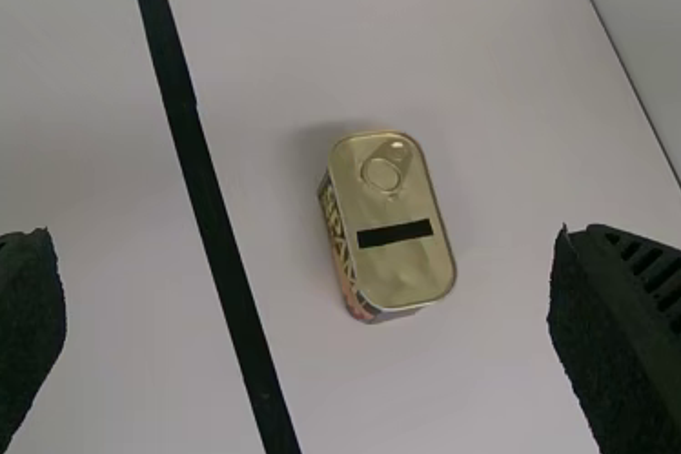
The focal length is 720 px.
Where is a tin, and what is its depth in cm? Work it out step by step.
Position in the image: (388, 223)
Endpoints: (362, 132), (407, 315)
Size in pixels = sqrt((407 - 362)^2 + (315 - 132)^2) = 188 px
Physical size ≈ 10.4 cm
Distance from the camera = focal length * physical size / size in pixels = 720 * 10.4 / 188 = 39.8 cm
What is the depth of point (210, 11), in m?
0.462
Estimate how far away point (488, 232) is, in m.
0.449
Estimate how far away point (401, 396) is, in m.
0.402
